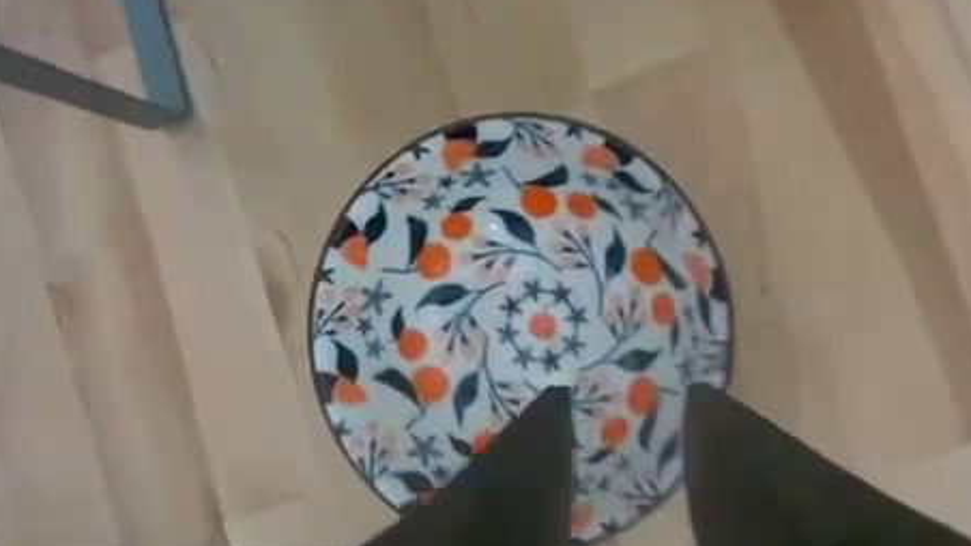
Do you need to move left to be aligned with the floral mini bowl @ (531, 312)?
yep

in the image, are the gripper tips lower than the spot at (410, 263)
yep

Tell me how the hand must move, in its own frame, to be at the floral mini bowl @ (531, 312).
23 millimetres to the left, 32 millimetres down and 122 millimetres forward

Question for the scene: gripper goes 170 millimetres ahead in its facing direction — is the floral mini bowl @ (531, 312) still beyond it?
nope

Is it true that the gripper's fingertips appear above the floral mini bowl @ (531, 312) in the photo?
nope

